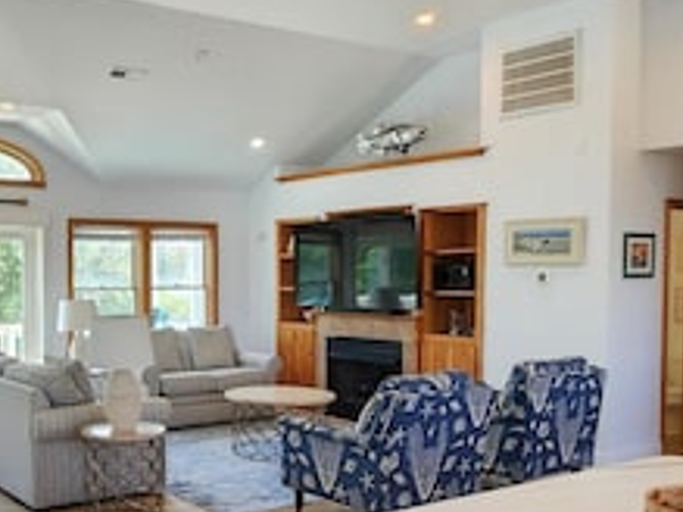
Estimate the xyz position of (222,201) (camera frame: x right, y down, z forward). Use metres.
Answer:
(-1.45, -0.63, 9.99)

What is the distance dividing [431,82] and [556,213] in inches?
105

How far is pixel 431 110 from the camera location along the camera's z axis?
8812 mm

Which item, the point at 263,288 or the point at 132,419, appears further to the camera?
the point at 263,288

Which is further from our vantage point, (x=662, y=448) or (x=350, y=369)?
(x=350, y=369)

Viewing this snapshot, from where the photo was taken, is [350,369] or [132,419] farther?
[350,369]

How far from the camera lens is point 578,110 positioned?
658 centimetres

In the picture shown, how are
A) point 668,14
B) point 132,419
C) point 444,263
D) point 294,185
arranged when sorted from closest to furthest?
1. point 132,419
2. point 668,14
3. point 444,263
4. point 294,185

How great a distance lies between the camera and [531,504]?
1.96 m

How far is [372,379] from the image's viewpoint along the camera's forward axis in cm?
818

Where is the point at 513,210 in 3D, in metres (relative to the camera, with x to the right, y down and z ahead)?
(1.23, -0.32, 6.89)

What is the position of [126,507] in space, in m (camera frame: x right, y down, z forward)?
(-1.30, 1.51, 4.85)

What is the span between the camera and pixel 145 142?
8.24m

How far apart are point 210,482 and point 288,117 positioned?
423 centimetres

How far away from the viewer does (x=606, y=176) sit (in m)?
6.39

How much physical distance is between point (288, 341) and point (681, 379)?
3.71 m

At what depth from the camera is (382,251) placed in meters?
8.03

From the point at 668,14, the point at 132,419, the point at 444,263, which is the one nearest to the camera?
the point at 132,419

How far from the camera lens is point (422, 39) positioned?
24.4ft

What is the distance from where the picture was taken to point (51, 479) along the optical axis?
15.6ft

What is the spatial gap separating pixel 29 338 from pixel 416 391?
5.50 meters

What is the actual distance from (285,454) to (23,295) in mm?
4736

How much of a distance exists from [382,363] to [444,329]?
70cm
